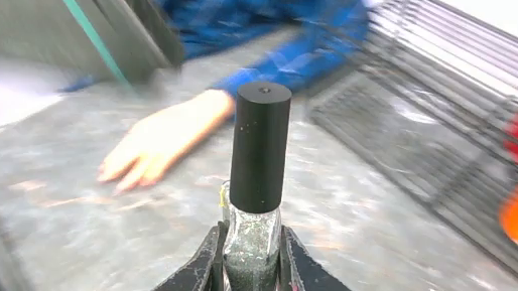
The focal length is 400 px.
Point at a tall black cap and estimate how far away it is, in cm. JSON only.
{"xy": [262, 101], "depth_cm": 9.9}
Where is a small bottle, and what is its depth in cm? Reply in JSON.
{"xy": [251, 196], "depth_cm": 11.3}
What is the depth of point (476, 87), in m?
0.640
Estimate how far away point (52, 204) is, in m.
0.525
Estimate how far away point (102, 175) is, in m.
0.550
